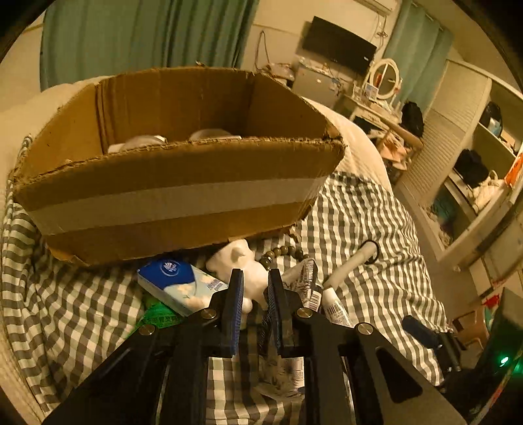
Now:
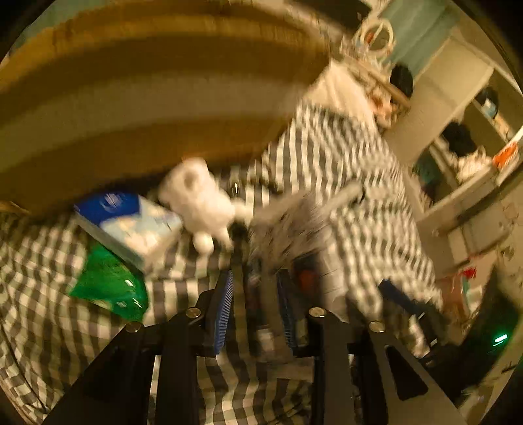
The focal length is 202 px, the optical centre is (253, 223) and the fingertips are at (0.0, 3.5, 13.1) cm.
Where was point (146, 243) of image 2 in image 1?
[203, 304]
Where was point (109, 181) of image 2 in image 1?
[165, 252]
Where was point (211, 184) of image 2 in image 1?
[251, 257]
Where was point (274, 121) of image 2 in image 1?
[300, 203]
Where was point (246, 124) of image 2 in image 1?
[279, 210]
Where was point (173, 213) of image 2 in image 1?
[218, 280]
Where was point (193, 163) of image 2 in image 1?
[236, 241]
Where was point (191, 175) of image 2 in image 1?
[235, 251]
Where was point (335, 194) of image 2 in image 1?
[353, 255]
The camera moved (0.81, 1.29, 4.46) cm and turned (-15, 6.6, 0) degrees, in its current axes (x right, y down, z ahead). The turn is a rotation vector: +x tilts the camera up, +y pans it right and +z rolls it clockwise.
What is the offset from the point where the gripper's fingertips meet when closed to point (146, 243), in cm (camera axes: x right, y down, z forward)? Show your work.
In image 1: (203, 304)
Lens distortion: too large to triangulate
Depth ≈ 11.4 cm
Right of the camera ≈ -6.7 cm
Down from the camera ≈ 1.2 cm
From the fingertips = (right, down, depth) - fingertips = (-6.7, 1.2, 11.4) - (0.0, 3.5, 13.1) = (-6.7, -2.3, -1.7) cm
Would closing now pinch that exact spot? no
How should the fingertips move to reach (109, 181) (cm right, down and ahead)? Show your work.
In image 1: (165, 252)
Lens distortion: too large to triangulate
Depth ≈ 12.1 cm
Right of the camera ≈ -10.9 cm
Down from the camera ≈ -3.2 cm
From the fingertips = (right, down, depth) - fingertips = (-10.9, -3.2, 12.1) - (0.0, 3.5, 13.1) = (-10.9, -6.7, -1.0) cm
Would closing now pinch that exact spot? no
